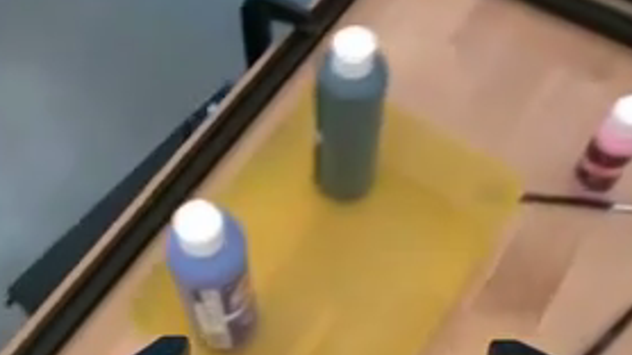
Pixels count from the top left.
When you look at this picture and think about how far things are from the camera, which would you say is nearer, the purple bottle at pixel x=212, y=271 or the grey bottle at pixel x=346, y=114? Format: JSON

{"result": "purple bottle"}

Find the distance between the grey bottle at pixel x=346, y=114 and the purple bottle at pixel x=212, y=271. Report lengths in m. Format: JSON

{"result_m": 0.15}

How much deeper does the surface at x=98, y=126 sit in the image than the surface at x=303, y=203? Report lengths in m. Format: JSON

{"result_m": 1.10}

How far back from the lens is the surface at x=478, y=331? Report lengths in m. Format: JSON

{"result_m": 0.55}

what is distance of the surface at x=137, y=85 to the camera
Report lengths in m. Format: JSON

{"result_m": 1.78}

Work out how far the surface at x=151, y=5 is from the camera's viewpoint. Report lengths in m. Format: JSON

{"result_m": 1.92}

